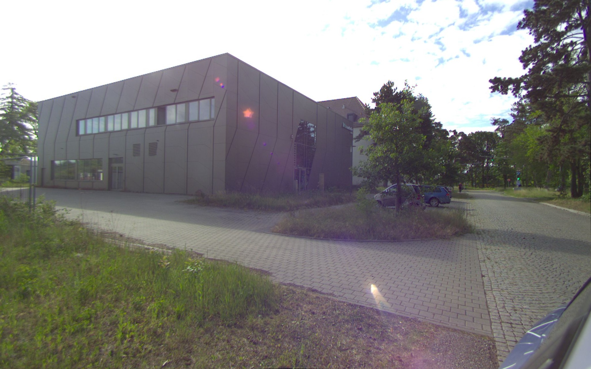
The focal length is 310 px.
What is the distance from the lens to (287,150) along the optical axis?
29.0 metres

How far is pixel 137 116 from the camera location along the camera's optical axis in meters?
27.7

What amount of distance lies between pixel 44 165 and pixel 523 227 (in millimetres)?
44177

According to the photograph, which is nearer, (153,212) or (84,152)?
(153,212)

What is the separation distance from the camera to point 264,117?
2557 cm

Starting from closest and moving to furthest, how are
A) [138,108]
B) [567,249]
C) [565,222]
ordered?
[567,249] → [565,222] → [138,108]

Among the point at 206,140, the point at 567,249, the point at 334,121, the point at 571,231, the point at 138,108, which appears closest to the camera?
the point at 567,249

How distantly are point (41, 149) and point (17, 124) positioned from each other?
4359cm

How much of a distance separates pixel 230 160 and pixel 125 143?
12.2 meters

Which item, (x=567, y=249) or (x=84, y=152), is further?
(x=84, y=152)

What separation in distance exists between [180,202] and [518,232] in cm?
1533

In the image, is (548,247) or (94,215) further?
(94,215)

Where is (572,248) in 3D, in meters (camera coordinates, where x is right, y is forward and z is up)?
(6.69, 7.27, -1.55)

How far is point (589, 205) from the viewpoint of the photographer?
1941 cm

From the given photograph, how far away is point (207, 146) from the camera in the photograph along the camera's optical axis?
2248 centimetres

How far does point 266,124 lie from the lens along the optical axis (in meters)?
25.9

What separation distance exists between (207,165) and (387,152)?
47.2ft

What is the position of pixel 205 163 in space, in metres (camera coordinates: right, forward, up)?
(-6.32, 22.49, 1.24)

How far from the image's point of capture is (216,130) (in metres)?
22.1

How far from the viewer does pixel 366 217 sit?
930cm

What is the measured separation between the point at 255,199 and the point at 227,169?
23.4 feet

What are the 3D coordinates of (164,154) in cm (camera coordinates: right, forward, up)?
(-1038, 2490, 210)

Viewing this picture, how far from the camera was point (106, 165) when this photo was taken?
95.0 feet
